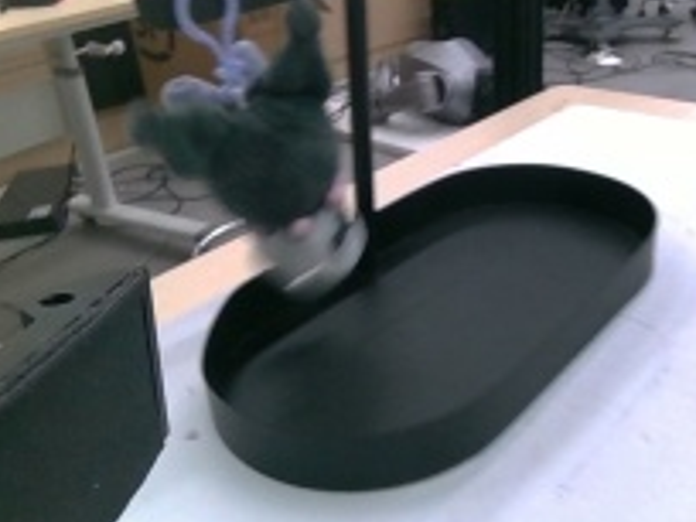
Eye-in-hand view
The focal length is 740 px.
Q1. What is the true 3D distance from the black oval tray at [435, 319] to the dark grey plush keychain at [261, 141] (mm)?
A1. 147 mm.

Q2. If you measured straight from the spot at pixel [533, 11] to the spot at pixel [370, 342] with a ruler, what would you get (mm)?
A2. 1217 mm.

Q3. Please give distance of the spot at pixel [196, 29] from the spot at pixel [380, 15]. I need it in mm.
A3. 3016 mm.

